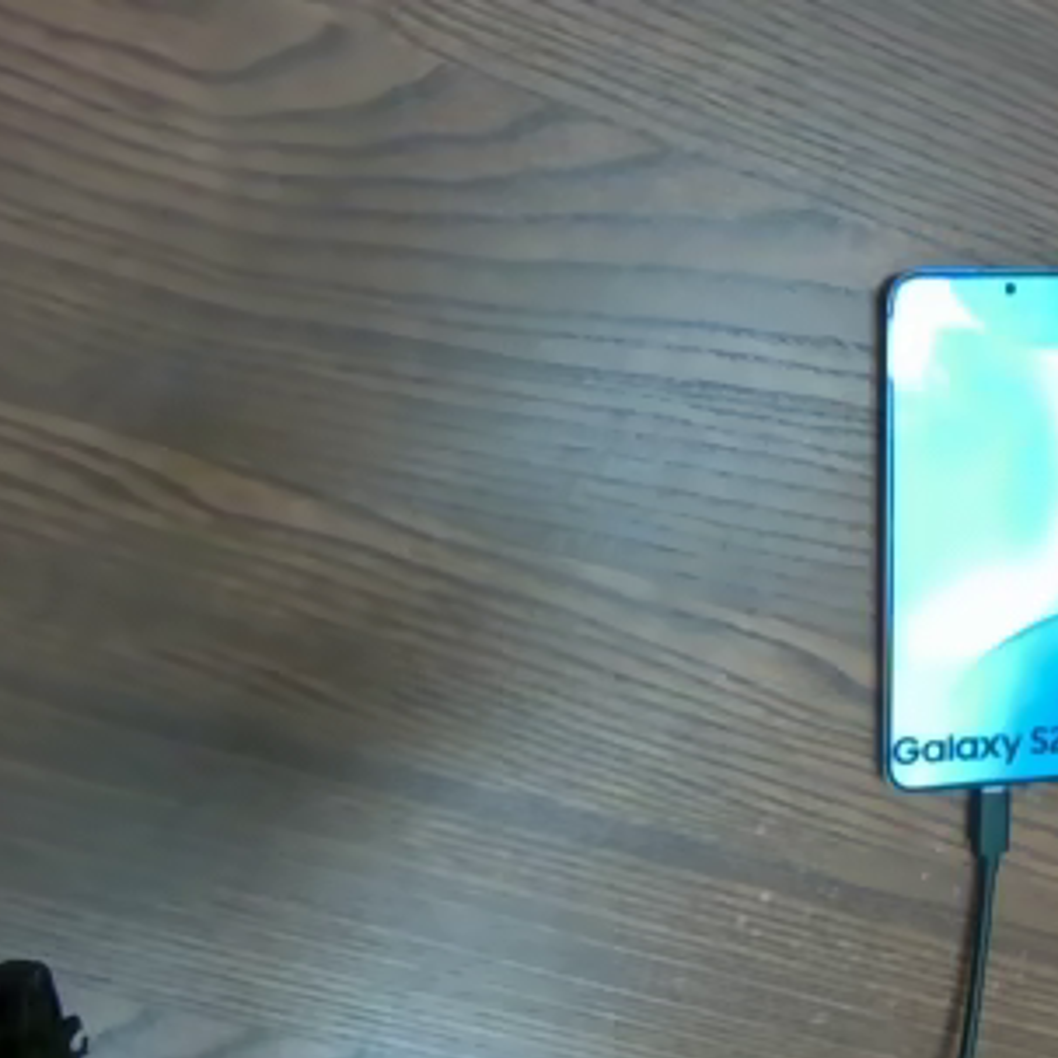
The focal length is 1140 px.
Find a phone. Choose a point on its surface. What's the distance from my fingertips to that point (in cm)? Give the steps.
Where the fingertips would meet: pixel (605, 1032), depth ~ 9.5 cm
Phone: pixel (1007, 336), depth ~ 33.4 cm
Ahead = object depth - fingertip depth = 33.4 - 9.5 = 23.9 cm
Right of the fingertips ~ 11.6 cm
Down from the fingertips ~ -12.0 cm
Distance = sqrt(ahead**2 + right**2 + down**2) = sqrt(23.9**2 + 11.6**2 + (-12.0)**2) = 29.2 cm
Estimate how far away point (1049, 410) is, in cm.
34.0
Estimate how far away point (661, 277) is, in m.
0.325
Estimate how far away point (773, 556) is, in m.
0.344
